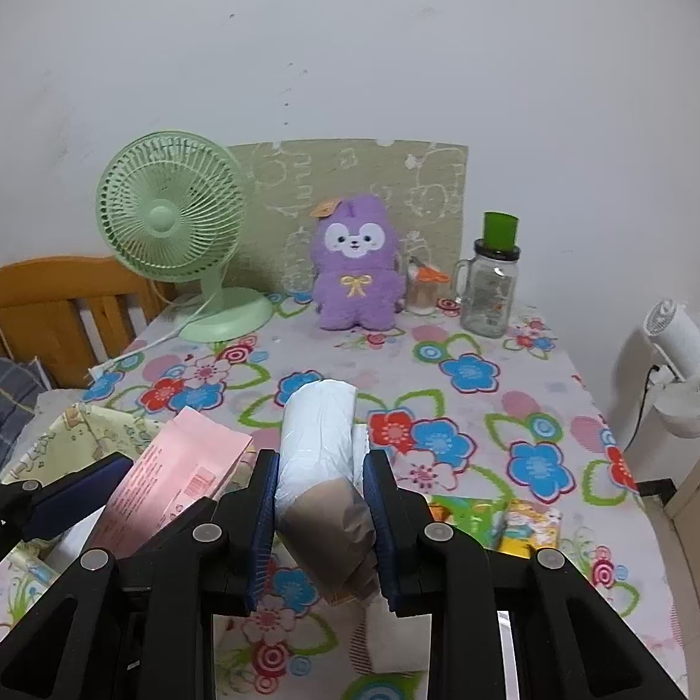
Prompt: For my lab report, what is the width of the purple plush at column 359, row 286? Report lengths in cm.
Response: Close to 12.2 cm.

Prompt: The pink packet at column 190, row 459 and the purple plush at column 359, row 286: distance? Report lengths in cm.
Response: Close to 44.3 cm.

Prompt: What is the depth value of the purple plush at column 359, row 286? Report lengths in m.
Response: That's 0.541 m.

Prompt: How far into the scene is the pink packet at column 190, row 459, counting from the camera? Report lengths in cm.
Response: That's 14.1 cm.

